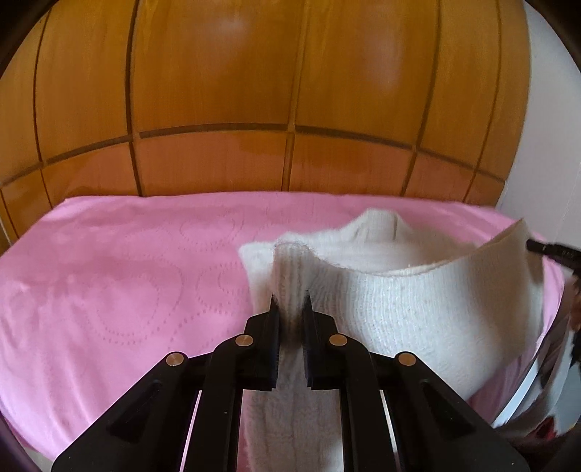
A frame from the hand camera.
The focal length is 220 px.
Which one is closer up, the wooden panelled wardrobe near (254, 91) or the pink bed cover near (109, 276)?
pink bed cover
Please estimate how far the pink bed cover near (109, 276) lies from the wooden panelled wardrobe near (254, 91). Give it in m.
0.452
The spot at (260, 177) vs the spot at (304, 70), which is nearer the lens?
spot at (304, 70)
Which is the closer of the two, the spot at (146, 102) or the spot at (406, 213)?
spot at (146, 102)
Tell me the distance between the camera and the spot at (340, 98). Give it in m.
0.439
